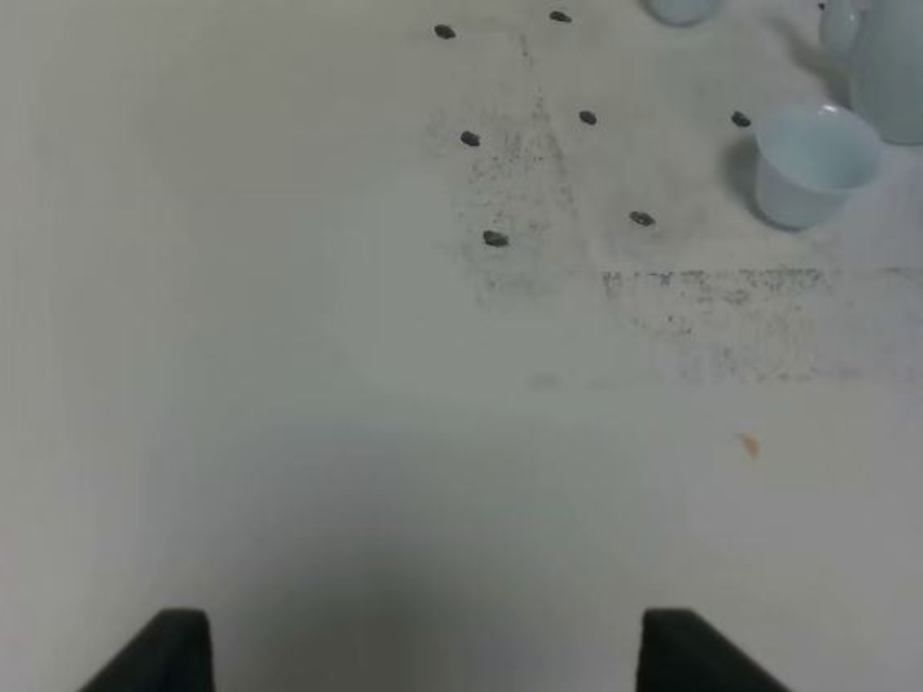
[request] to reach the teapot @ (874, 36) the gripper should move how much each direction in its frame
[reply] right by 214 mm, then up by 48 mm, then forward by 386 mm
